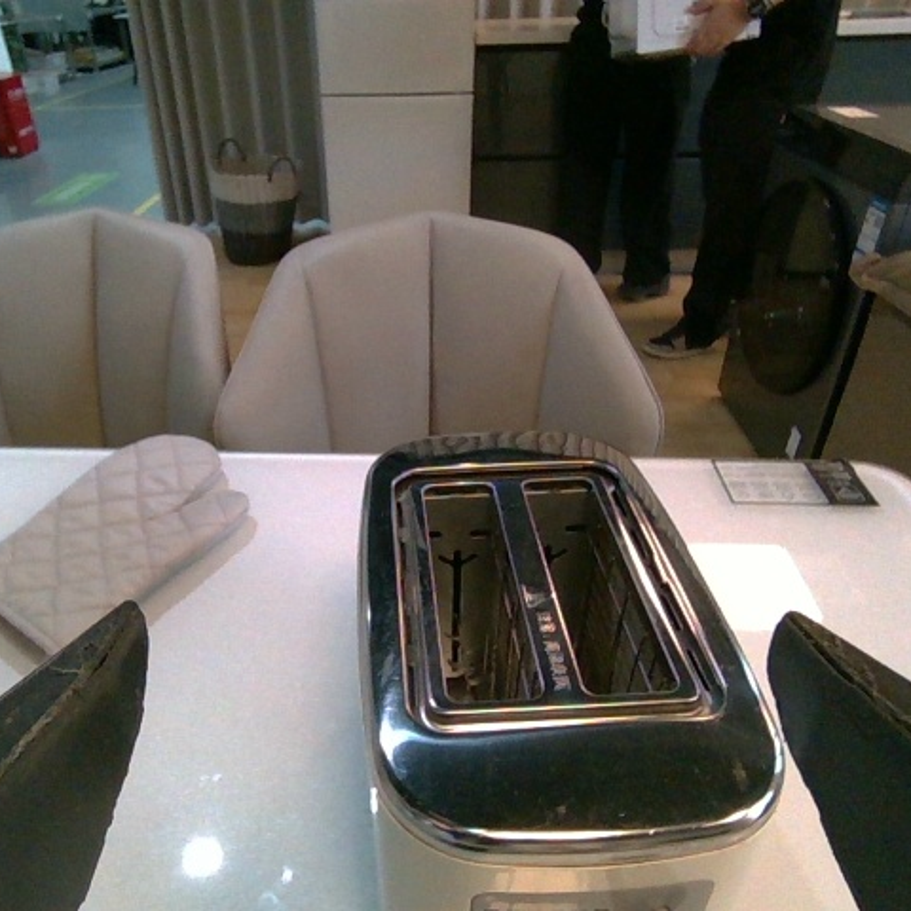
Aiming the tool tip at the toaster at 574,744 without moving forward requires 5.5 cm to the right and 15.1 cm down.
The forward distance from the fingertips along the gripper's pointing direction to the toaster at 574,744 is 10.6 cm.
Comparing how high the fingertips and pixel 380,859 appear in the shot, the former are higher.
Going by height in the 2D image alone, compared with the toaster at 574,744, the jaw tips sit higher.
